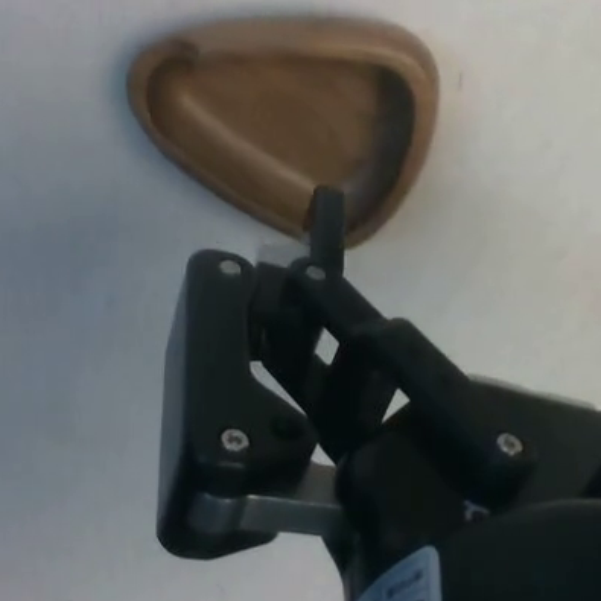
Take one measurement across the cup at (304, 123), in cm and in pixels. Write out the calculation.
Real span ≈ 10.0 cm
Endpoints: (129, 93), (429, 145)
Apparent span = √((429 − 129)² + (145 − 93)²) = 304 px
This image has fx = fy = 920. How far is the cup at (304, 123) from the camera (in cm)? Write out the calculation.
Distance from the camera = focal length × real span ÷ apparent span = 920 × 10.0 ÷ 304 = 30.3 cm
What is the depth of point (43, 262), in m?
0.338
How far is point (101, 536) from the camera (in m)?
0.429
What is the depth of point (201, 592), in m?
0.462
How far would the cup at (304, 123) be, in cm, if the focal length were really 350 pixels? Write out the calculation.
Distance from the camera = focal length × real span ÷ apparent span = 350 × 10.0 ÷ 304 = 11.5 cm
